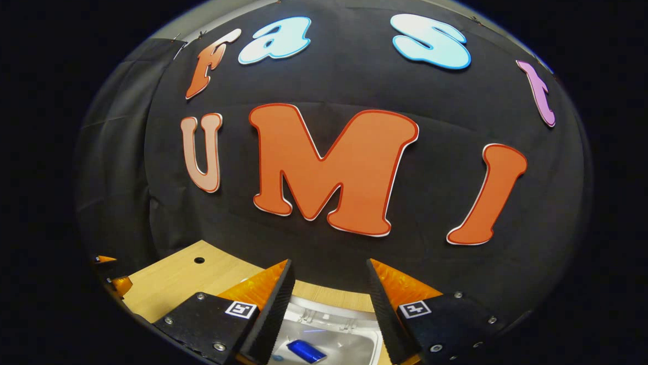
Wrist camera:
Query: Compare the depth of the spot at pixel x=237, y=165 and the spot at pixel x=425, y=115. Which is farther?
Result: spot at pixel x=237, y=165
Query: Estimate the real-world distance between the spot at pixel x=209, y=80 and the spot at pixel x=215, y=298. Answer in millimetres. Digits only.
Result: 618
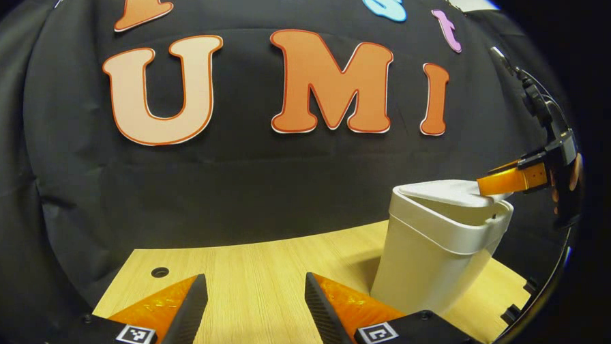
Query: Compare the depth of the spot at pixel x=336, y=252 and the spot at pixel x=129, y=197. Which is farther?
Result: spot at pixel x=336, y=252
Query: Estimate the real-world distance between the spot at pixel x=393, y=317 and the spot at pixel x=150, y=117. Answer in millimetres. Digits only.
Result: 542
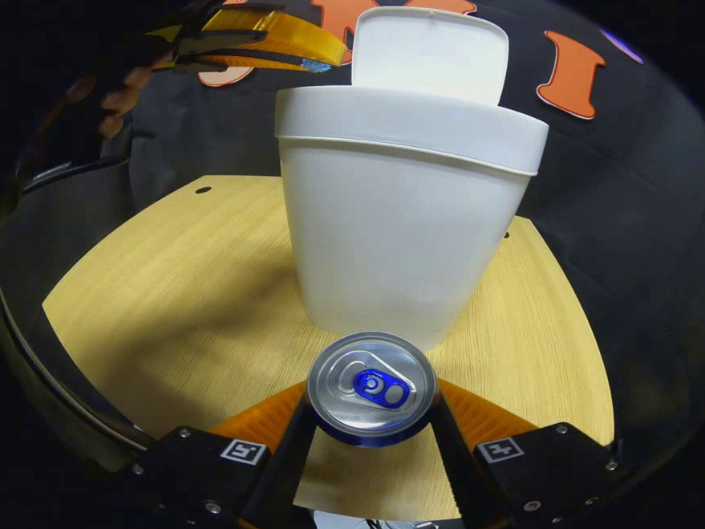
Query: Compare the depth of the spot at pixel x=273, y=218 and the spot at pixel x=323, y=143. Which is farther?
Result: spot at pixel x=273, y=218
Query: Estimate the real-world distance between the spot at pixel x=273, y=218 and the spot at pixel x=323, y=143. Answer in millimetres. Digits only.
Result: 371
